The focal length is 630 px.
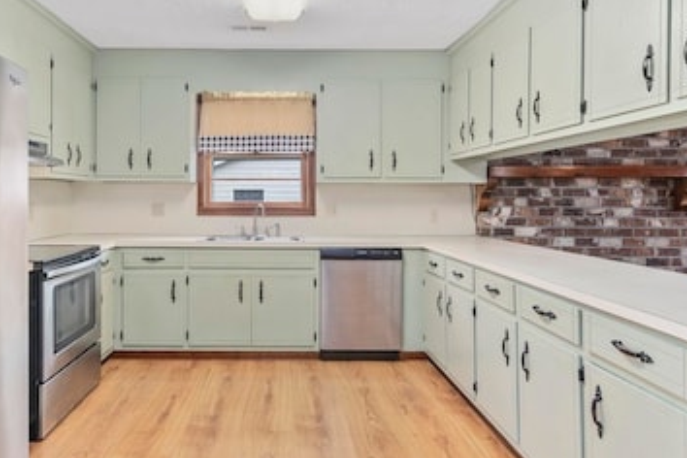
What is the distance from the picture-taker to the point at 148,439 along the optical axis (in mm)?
3068

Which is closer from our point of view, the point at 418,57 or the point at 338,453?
the point at 338,453

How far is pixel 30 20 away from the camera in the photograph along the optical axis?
3.55m

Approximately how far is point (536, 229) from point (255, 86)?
91.7 inches

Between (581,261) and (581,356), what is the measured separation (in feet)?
3.74

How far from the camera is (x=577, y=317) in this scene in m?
2.36

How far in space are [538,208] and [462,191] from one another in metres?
0.90

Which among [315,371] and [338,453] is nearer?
[338,453]

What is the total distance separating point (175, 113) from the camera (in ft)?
15.7

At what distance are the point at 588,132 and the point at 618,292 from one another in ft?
3.05

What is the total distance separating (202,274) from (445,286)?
5.60 ft

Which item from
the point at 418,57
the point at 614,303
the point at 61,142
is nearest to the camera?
the point at 614,303

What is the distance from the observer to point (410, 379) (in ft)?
14.0

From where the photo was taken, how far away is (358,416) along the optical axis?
351 centimetres

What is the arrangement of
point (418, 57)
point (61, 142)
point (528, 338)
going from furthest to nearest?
point (418, 57), point (61, 142), point (528, 338)

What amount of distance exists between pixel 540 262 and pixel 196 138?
9.58ft

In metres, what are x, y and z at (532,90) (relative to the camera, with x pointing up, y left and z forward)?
(0.74, -0.99, 3.49)

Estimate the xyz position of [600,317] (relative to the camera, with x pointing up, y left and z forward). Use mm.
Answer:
(-285, -829, 2194)

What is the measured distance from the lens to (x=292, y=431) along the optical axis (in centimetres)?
324

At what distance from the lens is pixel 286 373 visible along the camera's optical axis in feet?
14.2

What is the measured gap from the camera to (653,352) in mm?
1877

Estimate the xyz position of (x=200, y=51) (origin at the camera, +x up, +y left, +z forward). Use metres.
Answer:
(1.39, 1.12, 4.82)

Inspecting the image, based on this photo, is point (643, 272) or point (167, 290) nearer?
point (643, 272)
